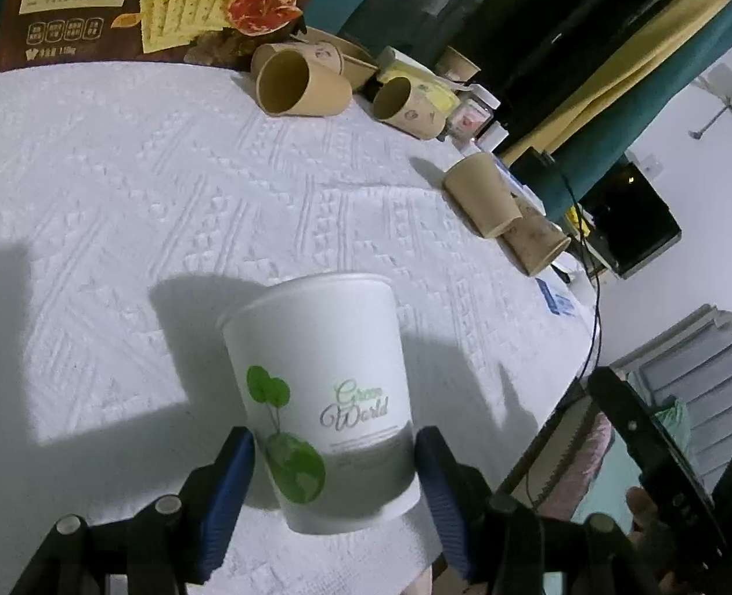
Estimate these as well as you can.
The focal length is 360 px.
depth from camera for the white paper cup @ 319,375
3.8 inches
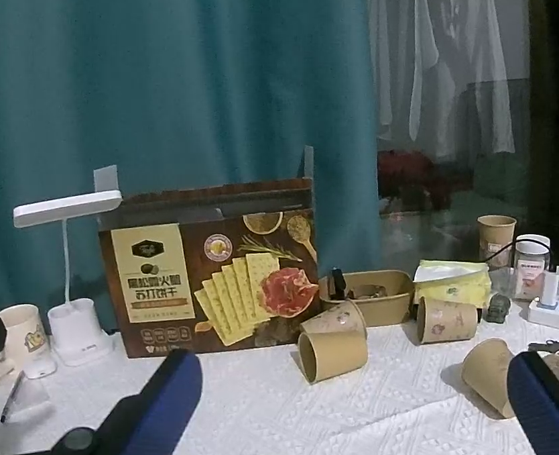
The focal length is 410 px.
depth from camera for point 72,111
24.6 inches
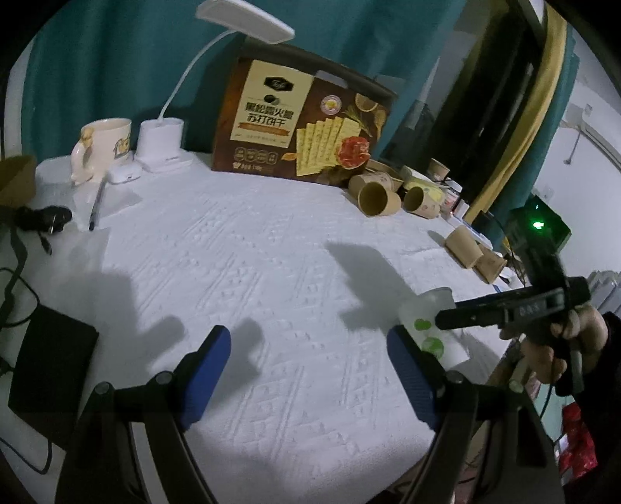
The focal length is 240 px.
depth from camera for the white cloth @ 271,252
11.1 inches
